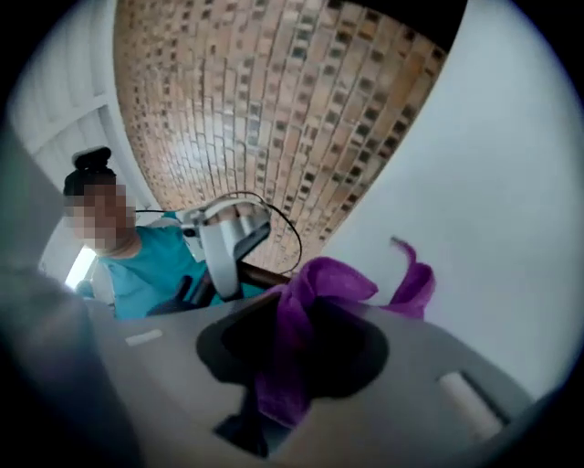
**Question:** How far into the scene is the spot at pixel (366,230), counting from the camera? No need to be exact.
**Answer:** Depth: 229 mm.

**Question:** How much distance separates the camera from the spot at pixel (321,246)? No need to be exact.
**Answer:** 1039 mm or so.

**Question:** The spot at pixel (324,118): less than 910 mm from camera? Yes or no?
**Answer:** Yes.

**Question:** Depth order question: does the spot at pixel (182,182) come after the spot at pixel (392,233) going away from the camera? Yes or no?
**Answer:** Yes.

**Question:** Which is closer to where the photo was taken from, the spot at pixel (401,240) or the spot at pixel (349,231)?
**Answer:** The closer one is the spot at pixel (401,240).

